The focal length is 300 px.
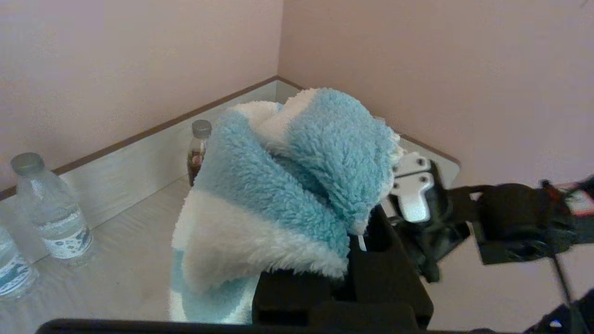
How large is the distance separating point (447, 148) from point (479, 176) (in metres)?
0.092

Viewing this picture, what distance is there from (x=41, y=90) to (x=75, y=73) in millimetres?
55

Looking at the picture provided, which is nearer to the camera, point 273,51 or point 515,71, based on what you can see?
point 515,71

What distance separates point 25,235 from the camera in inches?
19.62

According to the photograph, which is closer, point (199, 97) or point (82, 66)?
point (82, 66)

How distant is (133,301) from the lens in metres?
0.511

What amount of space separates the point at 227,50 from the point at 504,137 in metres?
0.630

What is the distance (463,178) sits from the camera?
695 millimetres

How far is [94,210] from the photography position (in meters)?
0.588

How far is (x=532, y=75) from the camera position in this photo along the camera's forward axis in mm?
540

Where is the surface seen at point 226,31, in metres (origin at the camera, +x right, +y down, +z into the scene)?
(-0.160, -0.314, 0.676)

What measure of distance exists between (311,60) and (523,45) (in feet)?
1.504

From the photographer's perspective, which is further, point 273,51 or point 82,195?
point 273,51

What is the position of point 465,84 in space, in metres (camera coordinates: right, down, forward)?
(0.341, -0.177, 0.611)

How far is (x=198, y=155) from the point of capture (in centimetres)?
53.7

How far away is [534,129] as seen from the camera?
574 mm

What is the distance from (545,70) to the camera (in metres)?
0.526

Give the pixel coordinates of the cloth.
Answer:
(278, 194)
